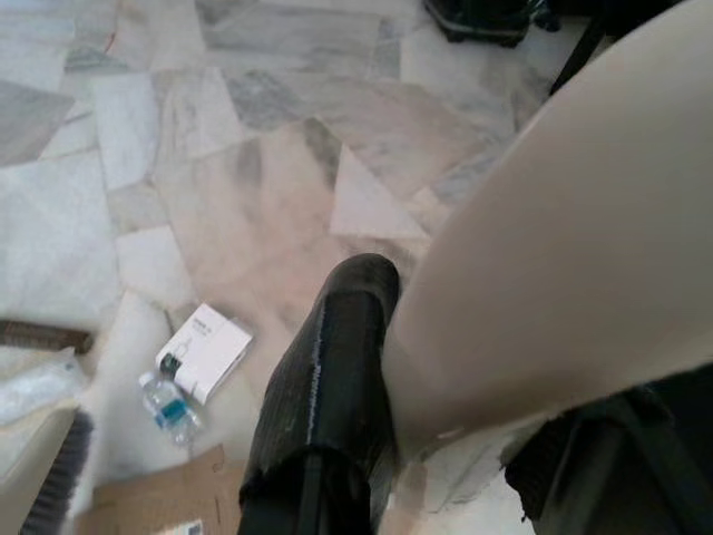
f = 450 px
### What is the distance between the camera and point (595, 245)?
A: 0.10 m
B: 0.14 m
A: 0.10 m

### Is point (666, 293) more distant from the camera than 0.06 m?
A: Yes
B: No
A: Yes

### What distance is point (360, 223) from the camera at?
A: 0.98 m
B: 1.51 m
A: 0.98 m

